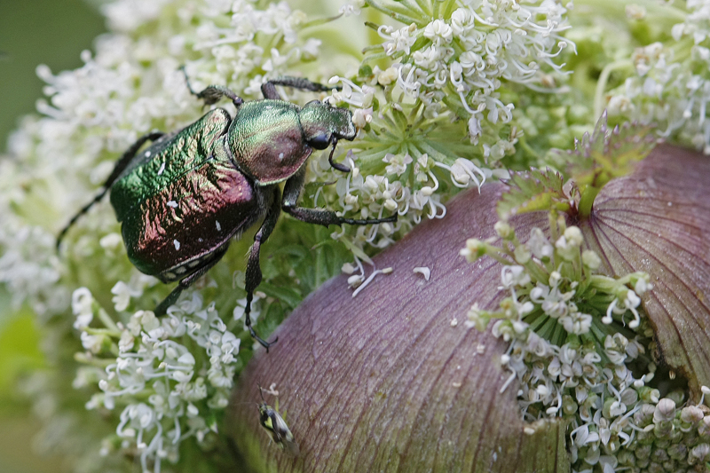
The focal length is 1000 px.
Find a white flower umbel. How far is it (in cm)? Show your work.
Location: (161, 375)
Opposite edges: (139, 311), (178, 457)
Size in pixels = sqrt((178 - 139)^2 + (457 - 311)^2) = 151 px
Actual size: about 1.0 cm
Depth = focal length * actual size / size in pixels = 1000 * 1.0 / 151 = 6.6 cm
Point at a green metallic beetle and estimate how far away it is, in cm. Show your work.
Location: (222, 184)
Opposite edges: (57, 245), (344, 109)
Size in pixels = sqrt((344 - 57)^2 + (245 - 109)^2) = 318 px
Actual size: about 2.1 cm
Depth = focal length * actual size / size in pixels = 1000 * 2.1 / 318 = 6.6 cm
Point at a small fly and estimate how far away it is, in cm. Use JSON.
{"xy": [277, 427], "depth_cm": 6.0}
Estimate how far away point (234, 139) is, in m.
0.066
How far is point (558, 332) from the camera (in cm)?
5.8
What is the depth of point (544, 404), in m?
0.058
